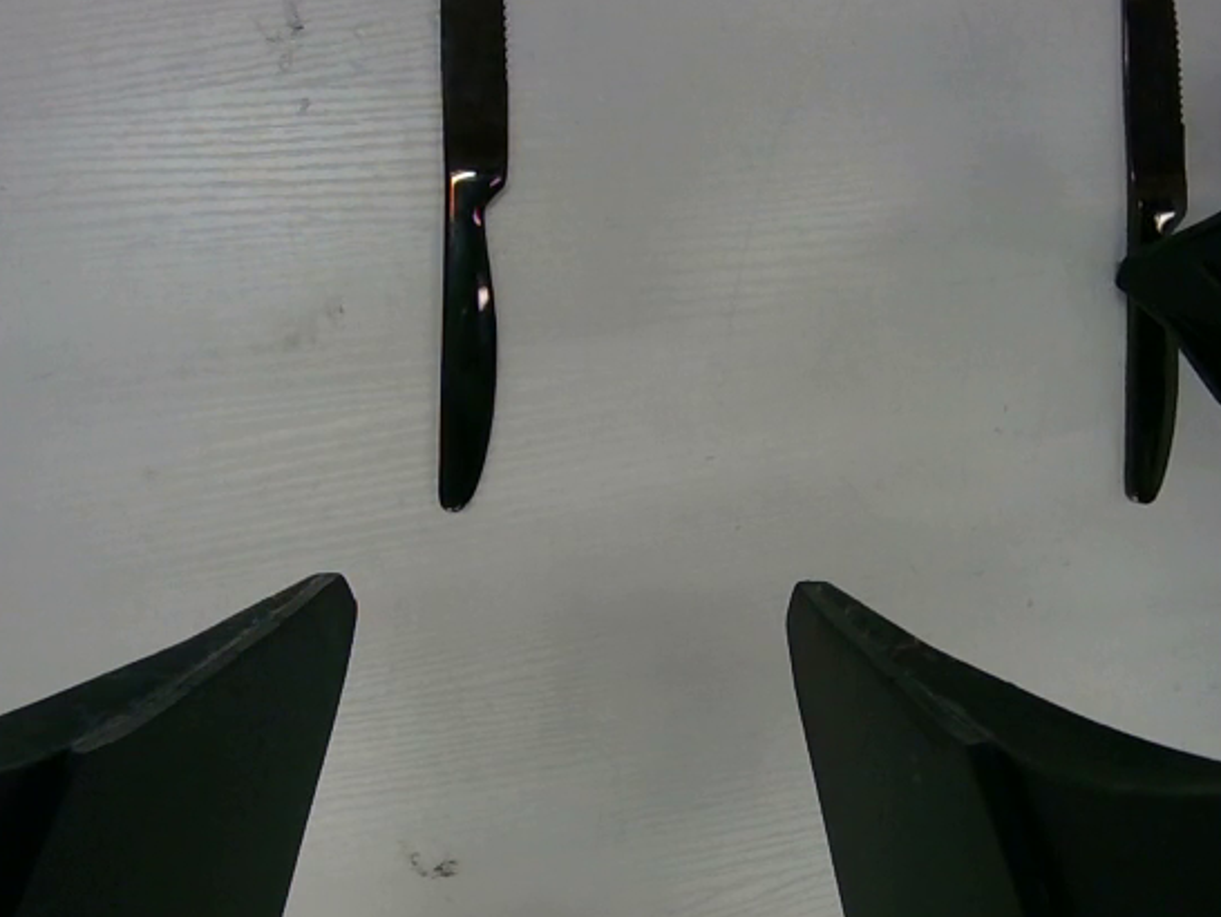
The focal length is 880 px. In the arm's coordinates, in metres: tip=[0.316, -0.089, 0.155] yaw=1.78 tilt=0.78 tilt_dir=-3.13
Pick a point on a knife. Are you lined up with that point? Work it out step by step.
Knife: at (472, 1)
Where the gripper would land if lowered straight down: (504, 498)
Offset right in the image ≈ -0.008 m
Offset up in the image ≈ 0.149 m
Image right, in the arm's axes = (cos(yaw), sin(yaw)) = (cos(1.78), sin(1.78)) = (-0.208, 0.978)
Image up, in the arm's axes = (-sin(yaw), cos(yaw)) = (-0.978, -0.208)
Move = offset right × image right + offset up × image up = -0.008 × (-0.208, 0.978) + 0.149 × (-0.978, -0.208) = (-0.144, -0.039) m
New position = tip + move = (0.316, -0.089) + (-0.144, -0.039) = (0.172, -0.128) m
Length of the move = √((-0.144)² + (-0.039)²) = 0.149 m
Lined up (within 0.02 m)? 0.149 ≥ 0.02, so no
